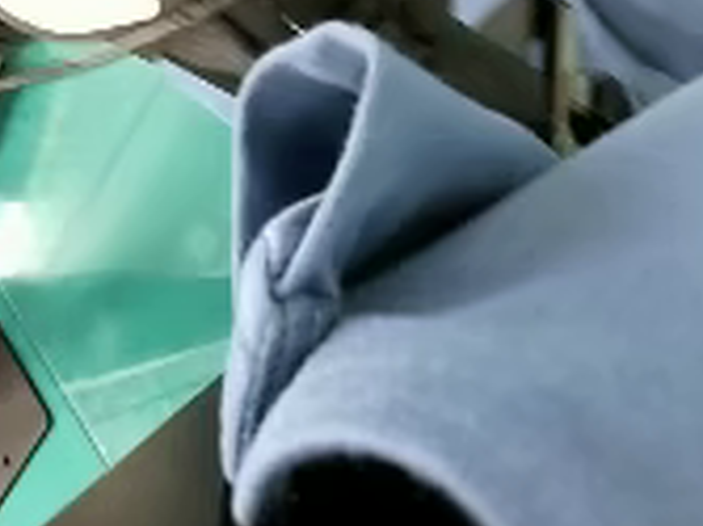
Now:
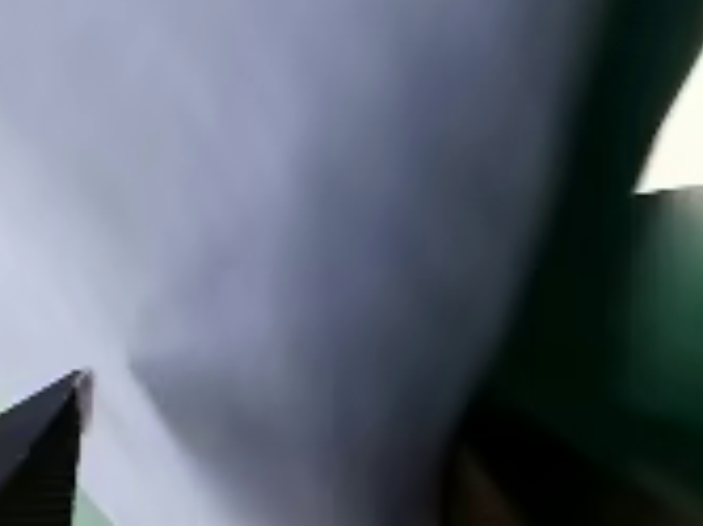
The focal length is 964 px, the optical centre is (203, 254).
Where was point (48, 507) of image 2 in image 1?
on the gripper
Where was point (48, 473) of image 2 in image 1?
on the gripper
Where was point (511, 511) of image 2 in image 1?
on the gripper
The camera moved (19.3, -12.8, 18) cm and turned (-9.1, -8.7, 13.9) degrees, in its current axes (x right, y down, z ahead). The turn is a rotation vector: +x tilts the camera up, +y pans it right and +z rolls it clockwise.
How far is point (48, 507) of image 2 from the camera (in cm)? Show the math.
Match in image 1: it moves with the camera, so can't triangulate
Estimated depth ≈ 14.6 cm
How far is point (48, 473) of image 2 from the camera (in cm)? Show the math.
Match in image 1: it moves with the camera, so can't triangulate
Estimated depth ≈ 14.5 cm
